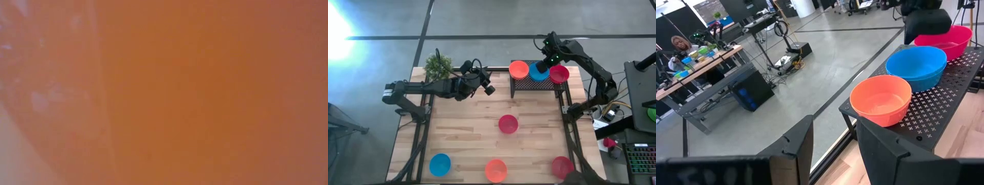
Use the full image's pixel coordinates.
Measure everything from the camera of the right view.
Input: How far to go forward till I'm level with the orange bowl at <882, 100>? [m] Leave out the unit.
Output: 0.249
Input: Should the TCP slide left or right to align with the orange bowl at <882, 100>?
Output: right
